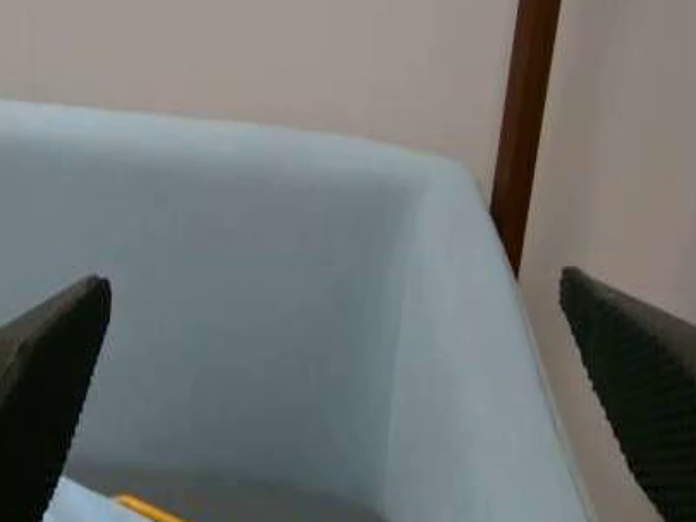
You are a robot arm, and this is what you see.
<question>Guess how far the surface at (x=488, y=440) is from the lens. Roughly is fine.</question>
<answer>About 50 cm from the camera.</answer>
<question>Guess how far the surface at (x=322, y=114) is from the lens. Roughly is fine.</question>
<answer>About 89 cm from the camera.</answer>
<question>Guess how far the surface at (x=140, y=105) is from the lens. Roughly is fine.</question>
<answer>About 86 cm from the camera.</answer>
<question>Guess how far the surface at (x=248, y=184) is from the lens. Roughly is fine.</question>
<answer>About 76 cm from the camera.</answer>
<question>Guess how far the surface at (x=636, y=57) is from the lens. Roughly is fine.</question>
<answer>About 93 cm from the camera.</answer>
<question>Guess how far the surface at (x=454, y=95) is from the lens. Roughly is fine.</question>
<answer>About 90 cm from the camera.</answer>
